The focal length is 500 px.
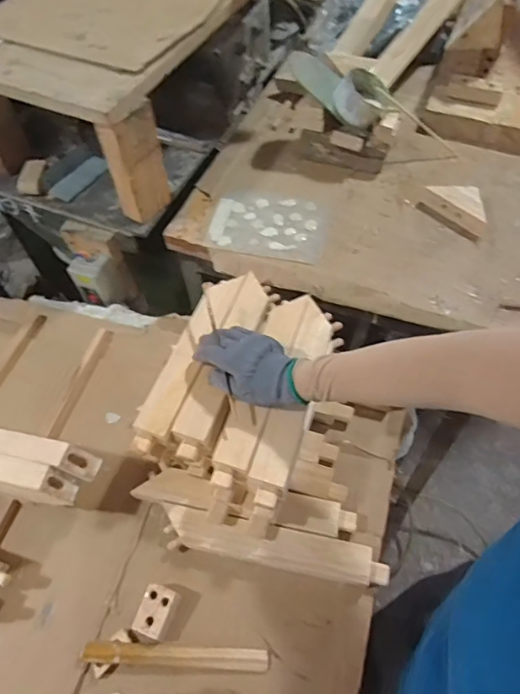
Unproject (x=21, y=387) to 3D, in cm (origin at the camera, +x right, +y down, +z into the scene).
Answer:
(-36.2, 6.2, 76.2)

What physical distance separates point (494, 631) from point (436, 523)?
119.5 centimetres

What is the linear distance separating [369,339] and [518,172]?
426mm

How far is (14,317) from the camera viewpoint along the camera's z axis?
0.863 meters

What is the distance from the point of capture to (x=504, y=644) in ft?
0.894

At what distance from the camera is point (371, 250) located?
30.98 inches

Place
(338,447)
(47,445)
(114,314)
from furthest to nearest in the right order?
(114,314)
(338,447)
(47,445)

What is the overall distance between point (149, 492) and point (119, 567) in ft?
0.321

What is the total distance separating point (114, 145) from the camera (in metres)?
0.710

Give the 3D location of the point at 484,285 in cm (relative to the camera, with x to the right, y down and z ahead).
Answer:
(33.7, -9.2, 75.3)

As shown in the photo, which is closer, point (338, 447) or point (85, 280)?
point (338, 447)

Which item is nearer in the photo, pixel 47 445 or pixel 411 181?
pixel 47 445

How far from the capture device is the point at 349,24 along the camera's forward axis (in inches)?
41.03

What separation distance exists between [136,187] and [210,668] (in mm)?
659

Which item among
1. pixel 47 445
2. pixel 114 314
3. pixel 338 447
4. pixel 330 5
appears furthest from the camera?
pixel 330 5

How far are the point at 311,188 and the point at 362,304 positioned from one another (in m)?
0.255

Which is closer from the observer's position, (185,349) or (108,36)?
(185,349)

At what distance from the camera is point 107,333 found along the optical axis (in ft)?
2.765

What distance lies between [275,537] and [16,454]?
13.07 inches

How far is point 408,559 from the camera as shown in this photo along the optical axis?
1325 mm

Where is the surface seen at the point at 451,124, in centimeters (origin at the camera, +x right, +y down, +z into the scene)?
(35.2, -41.0, 92.5)

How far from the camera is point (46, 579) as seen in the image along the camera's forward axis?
0.633m

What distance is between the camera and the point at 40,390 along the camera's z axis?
0.765 metres
